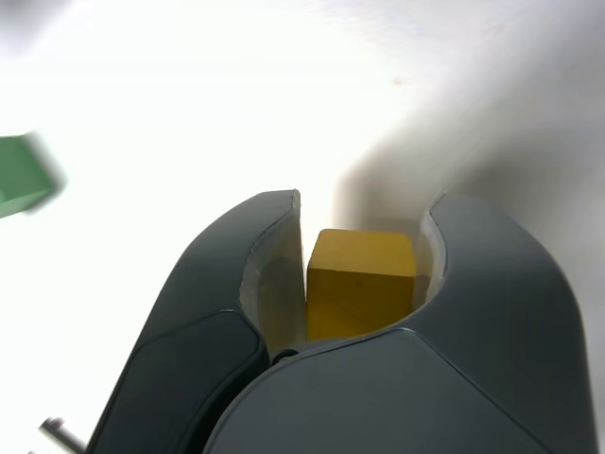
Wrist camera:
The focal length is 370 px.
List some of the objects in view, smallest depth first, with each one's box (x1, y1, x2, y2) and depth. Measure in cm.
1. green block: [0, 134, 55, 218]; 23.6 cm
2. gray metal rod: [39, 418, 86, 454]; 33.1 cm

